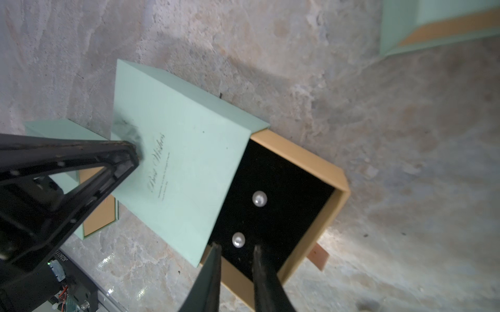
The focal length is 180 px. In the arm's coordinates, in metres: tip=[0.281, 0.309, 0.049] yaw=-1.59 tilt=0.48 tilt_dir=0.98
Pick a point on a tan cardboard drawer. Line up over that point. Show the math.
Tan cardboard drawer: at (311, 232)
Where the gripper would land: (248, 242)
Offset right in the picture ≈ 0.034 m
Offset up in the picture ≈ 0.019 m
Picture right, in the arm's axes = (cos(yaw), sin(yaw)) = (cos(-1.59), sin(-1.59)) = (-0.019, -1.000)
Picture up, in the arm's axes = (-sin(yaw), cos(yaw)) = (1.000, -0.019)
Move = offset right × picture right + offset up × picture up = 0.034 × (-0.019, -1.000) + 0.019 × (1.000, -0.019) = (0.018, -0.034) m
New position = tip + move = (0.281, 0.309) + (0.018, -0.034) = (0.299, 0.275) m
Distance to move = √(0.018² + (-0.034)²) = 0.038 m
Lined up before the move (within 0.02 m)? 0.038 ≥ 0.02, so no
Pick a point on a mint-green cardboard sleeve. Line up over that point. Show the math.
Mint-green cardboard sleeve: at (184, 151)
Where the gripper would land: (248, 242)
Offset right in the picture ≈ -0.036 m
Offset up in the picture ≈ 0.051 m
Picture right, in the arm's axes = (cos(yaw), sin(yaw)) = (cos(-1.59), sin(-1.59)) = (-0.019, -1.000)
Picture up, in the arm's axes = (-sin(yaw), cos(yaw)) = (1.000, -0.019)
Move = offset right × picture right + offset up × picture up = -0.036 × (-0.019, -1.000) + 0.051 × (1.000, -0.019) = (0.052, 0.035) m
New position = tip + move = (0.281, 0.309) + (0.052, 0.035) = (0.333, 0.344) m
Distance to move = √(0.052² + 0.035²) = 0.063 m
Lined up before the move (within 0.02 m)? 0.063 ≥ 0.02, so no
